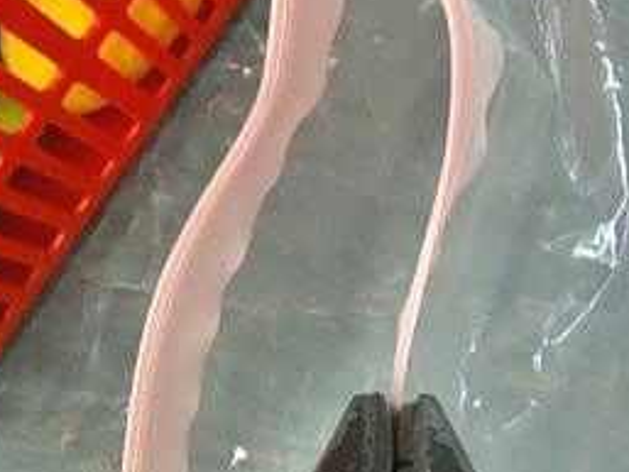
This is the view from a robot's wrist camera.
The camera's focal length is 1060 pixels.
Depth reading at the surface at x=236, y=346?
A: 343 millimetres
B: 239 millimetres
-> A
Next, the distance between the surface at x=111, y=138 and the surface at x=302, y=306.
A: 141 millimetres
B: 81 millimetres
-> B
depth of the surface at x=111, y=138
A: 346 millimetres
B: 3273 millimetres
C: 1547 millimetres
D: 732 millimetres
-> A
